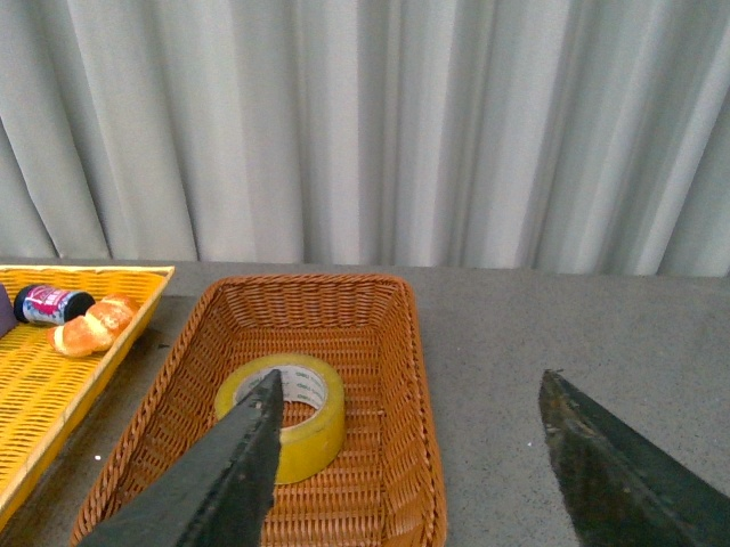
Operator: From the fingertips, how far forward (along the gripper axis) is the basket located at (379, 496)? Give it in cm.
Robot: The basket located at (379, 496): 15.4 centimetres.
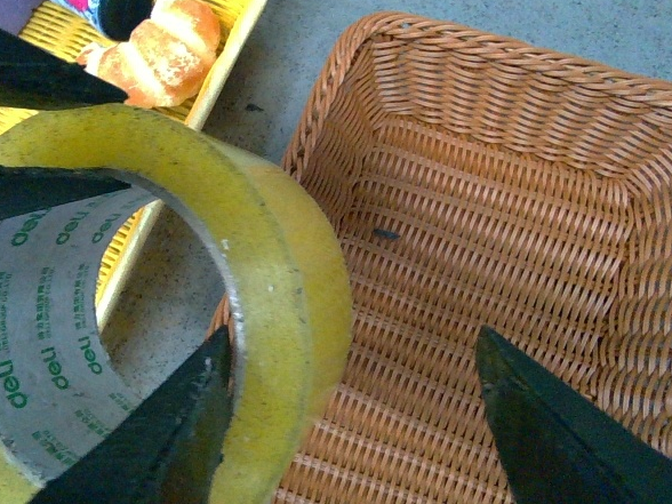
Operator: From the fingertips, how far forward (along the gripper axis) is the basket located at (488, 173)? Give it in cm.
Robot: The basket located at (488, 173): 19.2 centimetres.
